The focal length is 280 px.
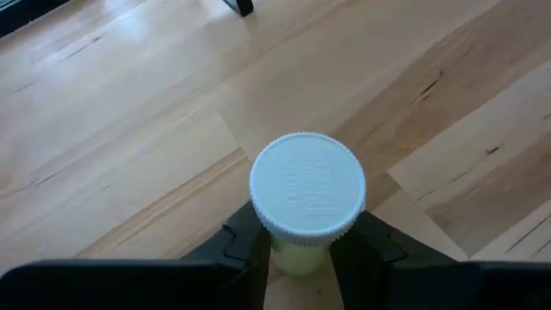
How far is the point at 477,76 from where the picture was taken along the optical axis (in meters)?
0.15

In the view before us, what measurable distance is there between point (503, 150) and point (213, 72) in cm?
17.5

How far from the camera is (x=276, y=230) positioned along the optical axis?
66mm

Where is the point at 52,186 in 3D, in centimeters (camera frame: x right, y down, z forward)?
(-14.4, 1.9, 17.7)

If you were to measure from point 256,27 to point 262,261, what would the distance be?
0.611ft

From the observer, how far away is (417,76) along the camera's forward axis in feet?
0.51

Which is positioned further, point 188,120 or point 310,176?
point 188,120

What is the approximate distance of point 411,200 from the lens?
0.12 metres

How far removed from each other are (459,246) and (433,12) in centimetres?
14.5

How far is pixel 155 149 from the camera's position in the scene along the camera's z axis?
0.583 ft

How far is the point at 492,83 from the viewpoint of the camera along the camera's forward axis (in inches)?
5.58

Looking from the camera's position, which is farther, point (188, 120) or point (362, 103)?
point (188, 120)

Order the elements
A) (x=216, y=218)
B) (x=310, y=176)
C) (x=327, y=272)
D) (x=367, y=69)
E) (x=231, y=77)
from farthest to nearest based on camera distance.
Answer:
(x=231, y=77) → (x=367, y=69) → (x=216, y=218) → (x=327, y=272) → (x=310, y=176)

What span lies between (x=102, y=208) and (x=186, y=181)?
54 millimetres

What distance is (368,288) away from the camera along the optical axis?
0.218 ft

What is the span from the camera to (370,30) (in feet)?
0.59

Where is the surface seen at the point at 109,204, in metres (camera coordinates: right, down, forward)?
(-0.099, 0.028, 0.164)

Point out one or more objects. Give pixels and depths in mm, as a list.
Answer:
- medicine bottle [307, 186]: 69 mm
